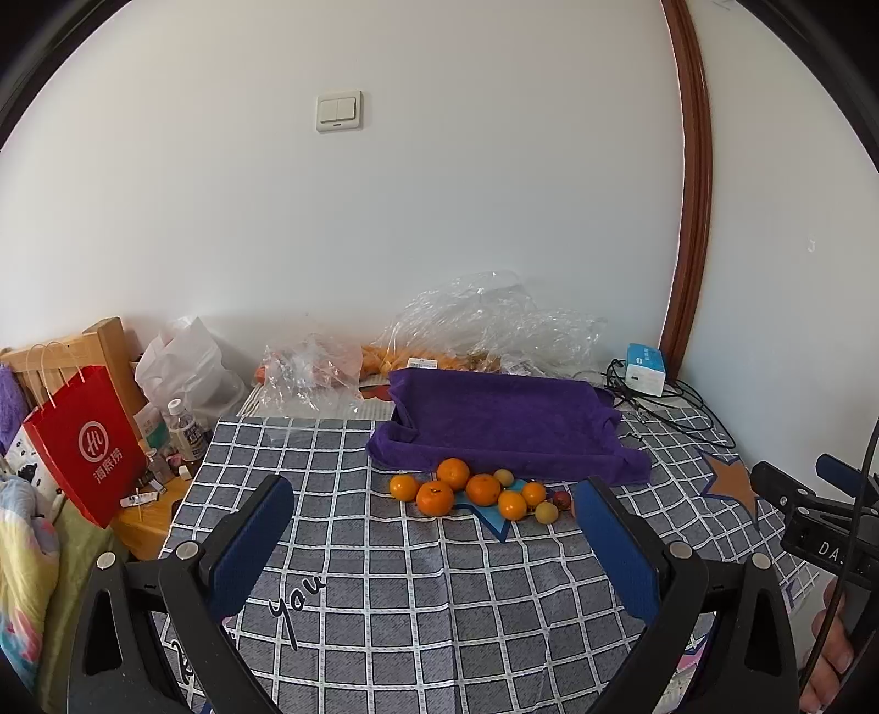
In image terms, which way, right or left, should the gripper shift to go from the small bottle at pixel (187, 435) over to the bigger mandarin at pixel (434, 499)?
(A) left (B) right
B
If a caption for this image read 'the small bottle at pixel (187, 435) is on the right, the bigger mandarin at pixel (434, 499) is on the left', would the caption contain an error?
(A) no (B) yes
B
